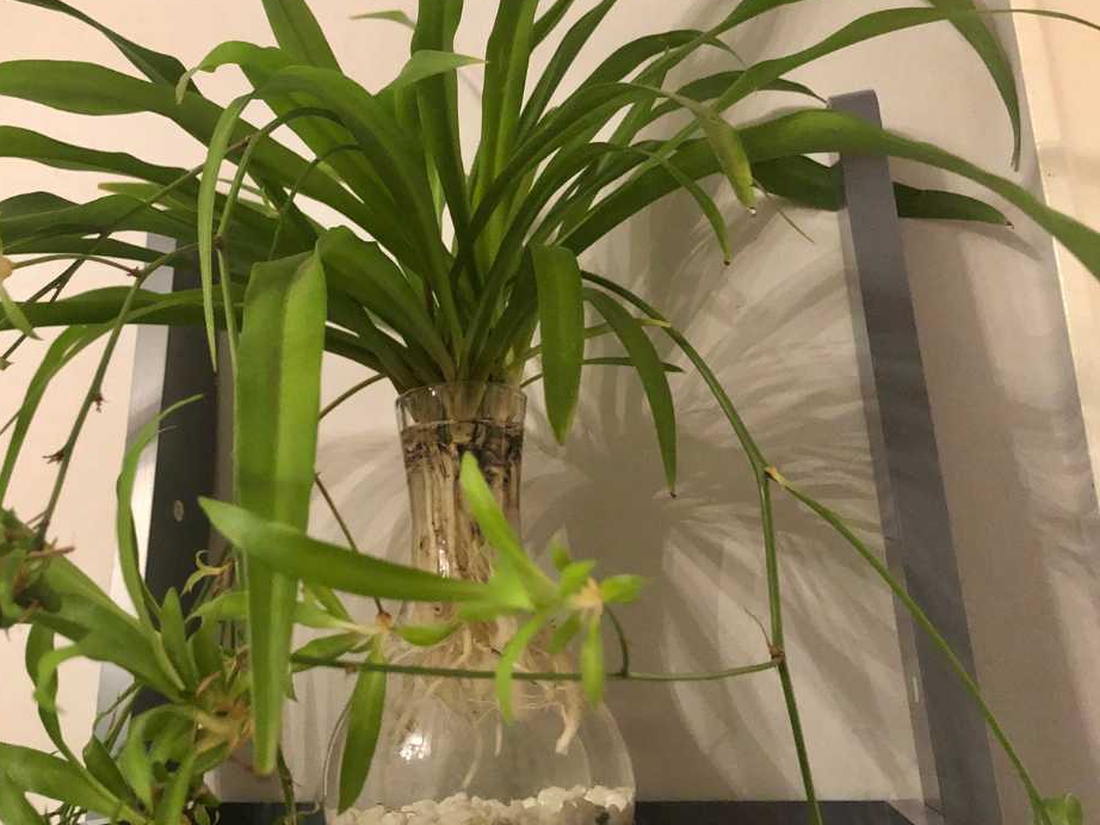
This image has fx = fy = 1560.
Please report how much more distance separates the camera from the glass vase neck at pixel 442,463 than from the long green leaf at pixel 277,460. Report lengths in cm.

approximately 22.2 centimeters

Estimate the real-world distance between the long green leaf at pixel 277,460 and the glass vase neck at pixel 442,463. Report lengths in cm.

approximately 22.9 centimeters

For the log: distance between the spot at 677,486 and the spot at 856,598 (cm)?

approximately 10.6 centimeters

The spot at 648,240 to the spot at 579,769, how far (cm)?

approximately 32.7 centimeters

